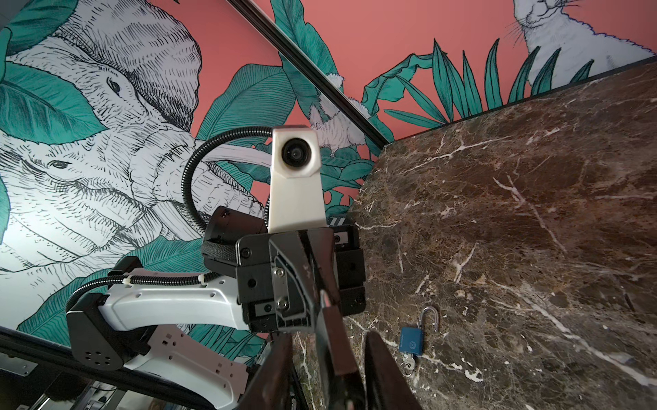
Q: distance between point column 194, row 18 and point column 134, row 127?
A: 60.6 cm
B: 33.7 cm
B
Q: distance between point column 348, row 322 and point column 340, row 146?
A: 13.7 cm
B: 21.9 cm
C: 56.6 cm
D: 35.2 cm
C
Q: distance between point column 548, row 243 and point column 236, row 193?
A: 71.8 cm
B: 131.6 cm
A
Compute the depth of point column 194, row 18 in camera coordinates.
A: 32.7 cm
B: 65.4 cm
B
At what distance from the camera does point column 348, row 322 appear?
A: 51.5 cm
B: 521.6 cm
C: 111.4 cm
D: 241.1 cm
A
For point column 340, row 146 and point column 586, row 24, whose distance to the camera is larger?
A: point column 340, row 146
B: point column 586, row 24
A
Which is nearest the camera out of point column 548, row 243 and point column 236, row 193?
A: point column 548, row 243
B: point column 236, row 193
A
From the camera, how far is point column 134, row 127?
A: 61.4 cm
B: 97.9 cm
A
